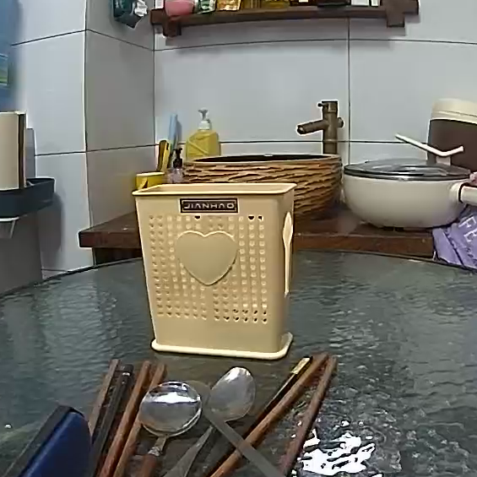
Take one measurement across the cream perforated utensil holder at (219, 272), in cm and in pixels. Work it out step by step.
Real span: about 13.8 cm
Edge pixels: (145, 269), (290, 271)
Span in the image = sqrt((290 - 145)^2 + (271 - 269)^2) = 145 px
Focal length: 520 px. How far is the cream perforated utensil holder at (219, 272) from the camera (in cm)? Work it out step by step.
Depth = focal length * real span / span in the image = 520 * 13.8 / 145 = 49.5 cm
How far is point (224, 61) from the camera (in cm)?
146.7
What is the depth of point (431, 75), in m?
1.391
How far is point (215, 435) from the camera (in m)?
0.351
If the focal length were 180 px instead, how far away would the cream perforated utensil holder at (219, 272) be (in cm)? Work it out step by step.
Depth = focal length * real span / span in the image = 180 * 13.8 / 145 = 17.1 cm
